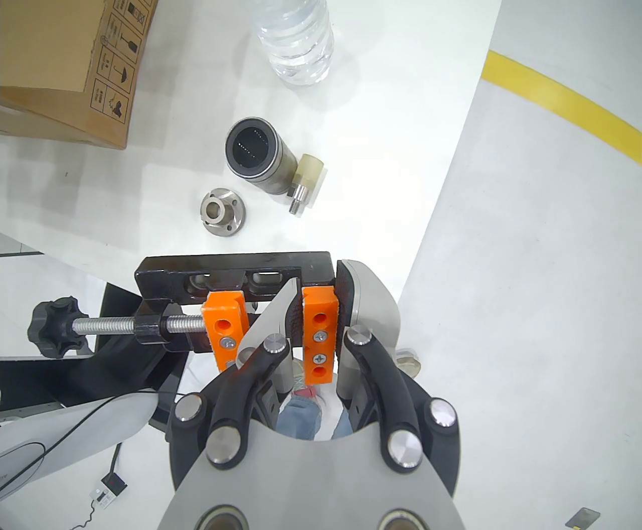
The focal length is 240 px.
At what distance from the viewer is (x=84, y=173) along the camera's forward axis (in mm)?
328

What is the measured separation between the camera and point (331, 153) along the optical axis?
26.9 centimetres

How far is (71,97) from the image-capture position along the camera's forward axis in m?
0.22

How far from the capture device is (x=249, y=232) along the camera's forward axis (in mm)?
295

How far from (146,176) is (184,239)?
0.10 meters

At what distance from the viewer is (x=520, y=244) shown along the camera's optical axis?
30.76 inches

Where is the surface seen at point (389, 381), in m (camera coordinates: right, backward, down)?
(0.021, -0.073, 0.035)

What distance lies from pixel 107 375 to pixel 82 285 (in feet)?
1.00

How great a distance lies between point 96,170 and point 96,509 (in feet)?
5.49

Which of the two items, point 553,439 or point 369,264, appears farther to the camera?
point 553,439

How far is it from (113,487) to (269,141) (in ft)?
5.28

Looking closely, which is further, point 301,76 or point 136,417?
point 136,417

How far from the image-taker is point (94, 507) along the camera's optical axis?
3.435ft

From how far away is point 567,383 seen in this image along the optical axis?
0.78m

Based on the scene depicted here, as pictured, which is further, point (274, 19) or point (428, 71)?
point (428, 71)

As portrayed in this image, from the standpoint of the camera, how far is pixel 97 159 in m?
0.32

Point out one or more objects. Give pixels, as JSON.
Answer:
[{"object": "black clamp", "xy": [236, 269]}]

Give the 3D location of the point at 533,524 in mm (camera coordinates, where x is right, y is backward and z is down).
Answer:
(813, -809, 962)
